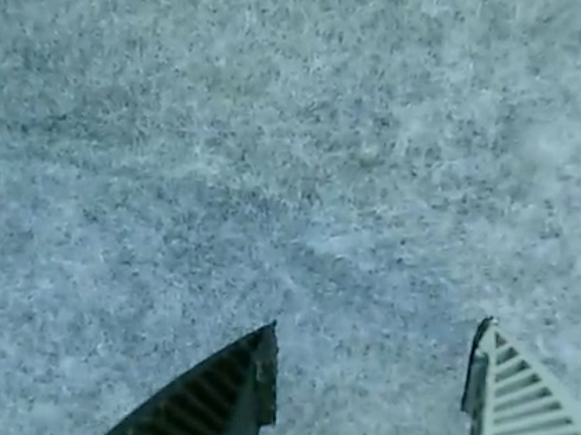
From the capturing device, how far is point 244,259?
15.3 centimetres

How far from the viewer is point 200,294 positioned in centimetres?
15.2

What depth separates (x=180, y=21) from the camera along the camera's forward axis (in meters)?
0.17

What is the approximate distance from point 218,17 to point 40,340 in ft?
0.30

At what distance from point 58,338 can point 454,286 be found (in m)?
0.10

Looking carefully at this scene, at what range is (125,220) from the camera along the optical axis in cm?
15.8

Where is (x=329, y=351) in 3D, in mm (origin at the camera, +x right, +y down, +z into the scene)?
(9, 32, 146)

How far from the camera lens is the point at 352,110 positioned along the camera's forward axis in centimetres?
15.6

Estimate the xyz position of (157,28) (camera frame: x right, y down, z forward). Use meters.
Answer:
(-0.034, -0.048, 0.166)

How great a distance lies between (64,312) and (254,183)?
0.06m

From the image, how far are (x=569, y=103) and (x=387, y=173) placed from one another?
4.5 cm

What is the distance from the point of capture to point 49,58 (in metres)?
0.17

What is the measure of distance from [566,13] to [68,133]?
4.96 inches

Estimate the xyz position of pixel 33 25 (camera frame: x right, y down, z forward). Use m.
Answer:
(-0.067, -0.050, 0.170)

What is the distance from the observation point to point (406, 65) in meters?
0.16

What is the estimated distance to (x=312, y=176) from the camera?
6.07 inches

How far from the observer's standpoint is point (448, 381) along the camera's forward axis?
142 mm
